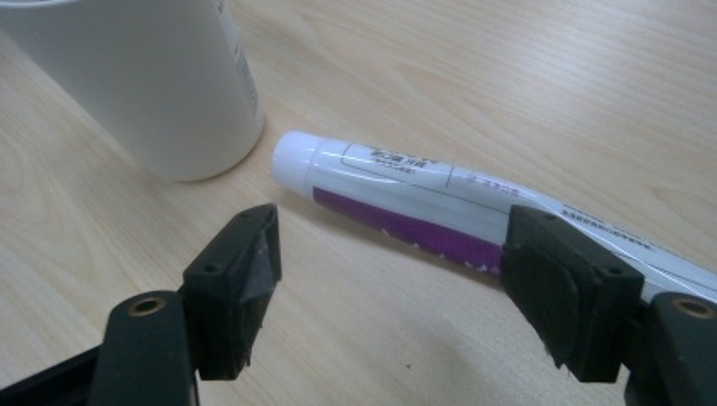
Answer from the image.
[INFO] direct distance the white-and-purple toothpaste tube near (x=474, y=210)–the spot at pixel (x=467, y=180): 12 mm
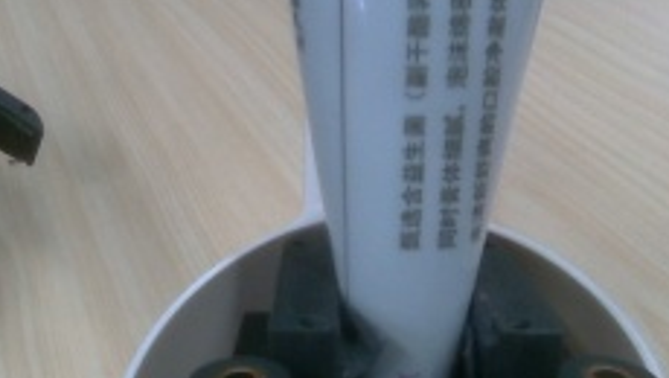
[INFO] direct distance the toothpaste tube near (x=431, y=178)–the spot at pixel (x=164, y=283): 188 mm
